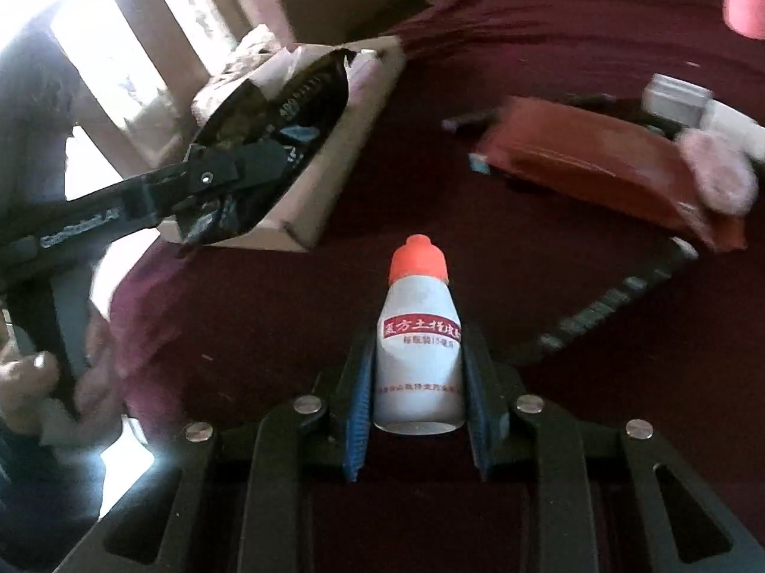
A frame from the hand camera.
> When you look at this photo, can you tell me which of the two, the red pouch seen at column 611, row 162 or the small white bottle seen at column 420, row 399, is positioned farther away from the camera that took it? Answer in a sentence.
Of the red pouch seen at column 611, row 162 and the small white bottle seen at column 420, row 399, the camera is farther from the red pouch.
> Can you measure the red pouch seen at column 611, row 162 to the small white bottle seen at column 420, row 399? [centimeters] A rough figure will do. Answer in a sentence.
The distance separating the red pouch seen at column 611, row 162 and the small white bottle seen at column 420, row 399 is roughly 16 centimeters.
